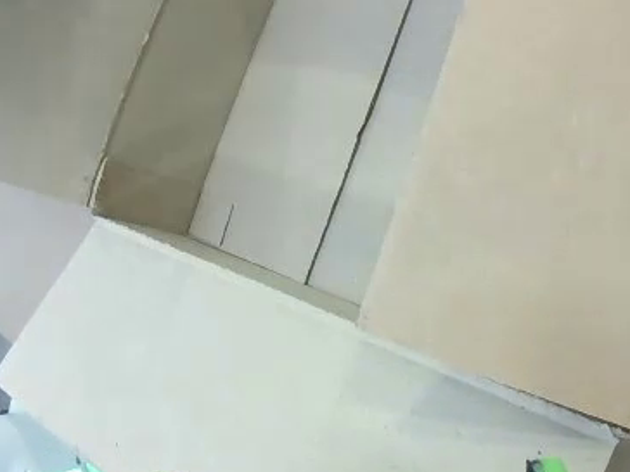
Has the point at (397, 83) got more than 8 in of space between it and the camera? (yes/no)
yes
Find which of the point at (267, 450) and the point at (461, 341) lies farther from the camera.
The farther one is the point at (267, 450).
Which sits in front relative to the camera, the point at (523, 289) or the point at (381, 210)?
It looks like the point at (523, 289) is nearer.
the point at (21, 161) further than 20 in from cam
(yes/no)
no
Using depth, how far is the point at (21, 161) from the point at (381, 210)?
It's about 9.3 in.
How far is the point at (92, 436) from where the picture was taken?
About 12.6 in.
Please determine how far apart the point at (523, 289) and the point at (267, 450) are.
About 5.5 in, straight-line.
